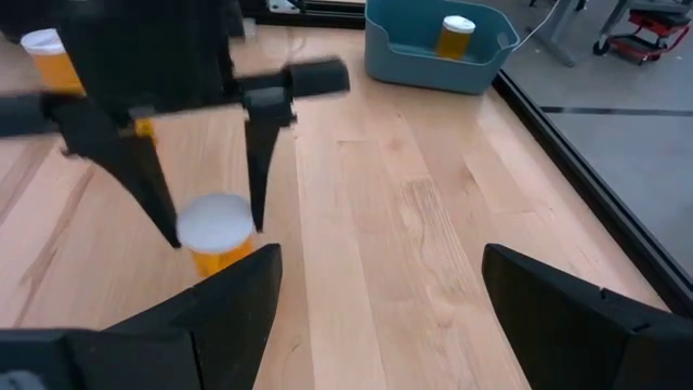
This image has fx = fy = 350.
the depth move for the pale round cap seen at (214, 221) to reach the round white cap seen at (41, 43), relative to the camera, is farther
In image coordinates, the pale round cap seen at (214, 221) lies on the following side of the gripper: left.
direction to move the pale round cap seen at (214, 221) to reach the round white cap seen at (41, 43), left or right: left
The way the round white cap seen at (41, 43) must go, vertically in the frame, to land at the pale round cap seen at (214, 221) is down.
